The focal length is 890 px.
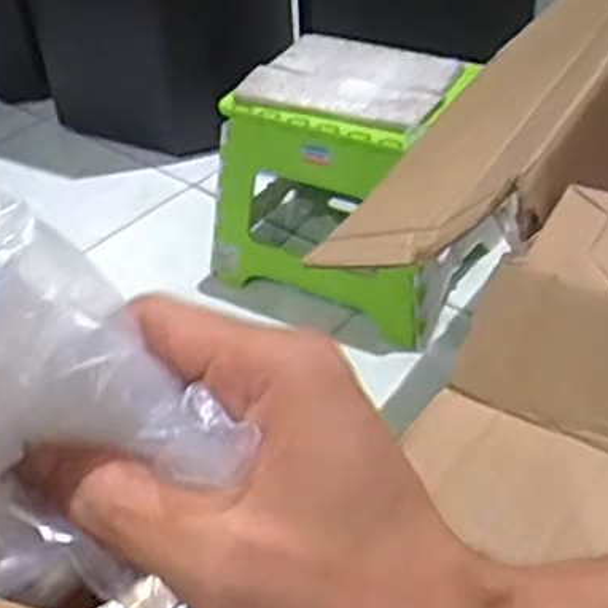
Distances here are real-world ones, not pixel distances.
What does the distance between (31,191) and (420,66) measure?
2.306 ft

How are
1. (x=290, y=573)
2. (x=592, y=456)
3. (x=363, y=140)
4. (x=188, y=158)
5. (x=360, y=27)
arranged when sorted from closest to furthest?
(x=290, y=573), (x=592, y=456), (x=363, y=140), (x=360, y=27), (x=188, y=158)

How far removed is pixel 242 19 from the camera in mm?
1431

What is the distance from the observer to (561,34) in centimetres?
88.5

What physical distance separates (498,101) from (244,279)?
0.44 meters

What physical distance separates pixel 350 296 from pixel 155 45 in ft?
1.79

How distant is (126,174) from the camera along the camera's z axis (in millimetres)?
1401

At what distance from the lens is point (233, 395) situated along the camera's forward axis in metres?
0.21

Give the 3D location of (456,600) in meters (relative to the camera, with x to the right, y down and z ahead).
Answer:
(0.033, 0.065, 0.201)

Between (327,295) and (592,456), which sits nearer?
(592,456)

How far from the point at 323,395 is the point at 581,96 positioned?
51.2cm

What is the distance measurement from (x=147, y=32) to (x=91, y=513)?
4.100 ft

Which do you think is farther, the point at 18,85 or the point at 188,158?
the point at 18,85

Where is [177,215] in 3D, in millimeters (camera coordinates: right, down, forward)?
(-198, -138, 1381)

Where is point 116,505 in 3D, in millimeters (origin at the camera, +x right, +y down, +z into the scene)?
(-41, 44, 197)

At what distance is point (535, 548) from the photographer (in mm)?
494

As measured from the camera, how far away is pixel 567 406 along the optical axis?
21.47 inches

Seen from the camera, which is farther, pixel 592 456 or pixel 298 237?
pixel 298 237

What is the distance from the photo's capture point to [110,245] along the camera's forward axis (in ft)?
4.67

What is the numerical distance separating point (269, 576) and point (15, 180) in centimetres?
135.6

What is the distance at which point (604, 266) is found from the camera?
57.8cm

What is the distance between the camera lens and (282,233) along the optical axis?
127.3 cm

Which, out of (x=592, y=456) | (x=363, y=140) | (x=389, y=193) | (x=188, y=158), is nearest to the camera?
(x=592, y=456)
